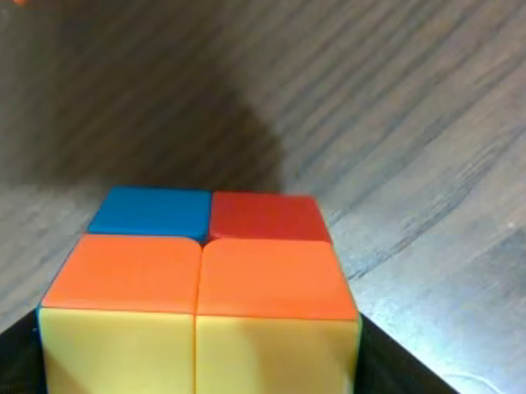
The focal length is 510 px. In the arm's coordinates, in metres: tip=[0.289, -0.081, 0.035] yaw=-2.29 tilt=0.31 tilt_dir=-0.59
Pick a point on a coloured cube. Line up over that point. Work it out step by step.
Coloured cube: at (252, 214)
Going straight down, the gripper lands at: (193, 349)
Offset right in the image ≈ 0.012 m
Offset up in the image ≈ 0.021 m
Image right, in the arm's axes = (cos(yaw), sin(yaw)) = (cos(-2.29), sin(-2.29)) = (-0.659, -0.752)
Image up, in the arm's axes = (-sin(yaw), cos(yaw)) = (0.752, -0.659)
Move = offset right × image right + offset up × image up = 0.012 × (-0.659, -0.752) + 0.021 × (0.752, -0.659) = (0.008, -0.023) m
Target = tip + move = (0.289, -0.081) + (0.008, -0.023) = (0.297, -0.104) m
Distance to move = √(0.008² + (-0.023)²) = 0.024 m
Already lined up (within 0.02 m)? 0.024 ≥ 0.02, so no
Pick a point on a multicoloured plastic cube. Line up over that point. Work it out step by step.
Multicoloured plastic cube: at (201, 313)
Going straight down, the gripper lands at: (193, 349)
Offset right in the image ≈ 0.002 m
Offset up in the image ≈ 0.014 m
Image right, in the arm's axes = (cos(yaw), sin(yaw)) = (cos(-2.29), sin(-2.29)) = (-0.659, -0.752)
Image up, in the arm's axes = (-sin(yaw), cos(yaw)) = (0.752, -0.659)
Move = offset right × image right + offset up × image up = 0.002 × (-0.659, -0.752) + 0.014 × (0.752, -0.659) = (0.009, -0.011) m
Target = tip + move = (0.289, -0.081) + (0.009, -0.011) = (0.298, -0.092) m
Distance to move = √(0.009² + (-0.011)²) = 0.014 m
Already lined up (within 0.02 m)? 0.014 < 0.02, so yes
